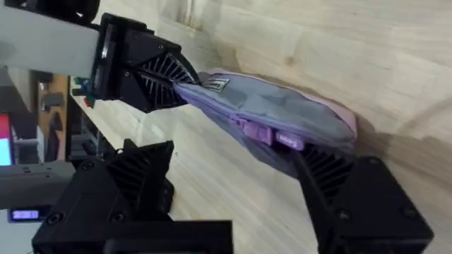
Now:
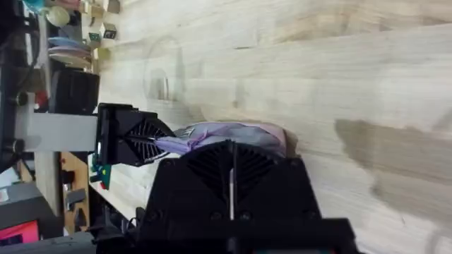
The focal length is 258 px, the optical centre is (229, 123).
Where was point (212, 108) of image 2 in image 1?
[253, 56]
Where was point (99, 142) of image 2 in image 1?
[97, 69]
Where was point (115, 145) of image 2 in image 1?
[119, 77]
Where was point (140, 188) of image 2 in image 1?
[132, 119]
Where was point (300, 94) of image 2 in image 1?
[402, 78]
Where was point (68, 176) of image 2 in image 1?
[45, 75]
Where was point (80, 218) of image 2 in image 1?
[56, 122]
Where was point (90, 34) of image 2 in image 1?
out of view
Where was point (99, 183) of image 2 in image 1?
[83, 98]
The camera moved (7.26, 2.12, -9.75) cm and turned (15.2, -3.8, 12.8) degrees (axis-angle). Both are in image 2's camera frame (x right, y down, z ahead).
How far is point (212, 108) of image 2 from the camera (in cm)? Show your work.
Match in image 1: (253, 56)
Lens distortion: small
Without the rotation = (253, 56) rotated by (-15.2, 3.8, -12.8) degrees = (262, 120)
Parallax in x = 262 - 212 = 50 px
Pixels from centre = 262 - 229 = 33 px
Depth = (focal length * move right - pixels from centre * move ahead) / parallax = (258 * 7.26 - 33 * (-9.75)) / 50 = (1873.08 - (-321.75)) / 50 = 2194.83 / 50 = 43.9 cm
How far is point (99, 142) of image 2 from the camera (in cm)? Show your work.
Match in image 1: (97, 69)
Lens distortion: small
Without the rotation = (97, 69) rotated by (-15.2, 3.8, -12.8) degrees = (118, 166)
Parallax in y = 166 - 142 = 24 px
Pixels from centre = 166 - 123 = 43 px
Depth = (focal length * move down - pixels from centre * move ahead) / parallax = (258 * 2.12 - 43 * (-9.75)) / 24 = (546.96 - (-419.25)) / 24 = 966.21 / 24 = 40.3 cm
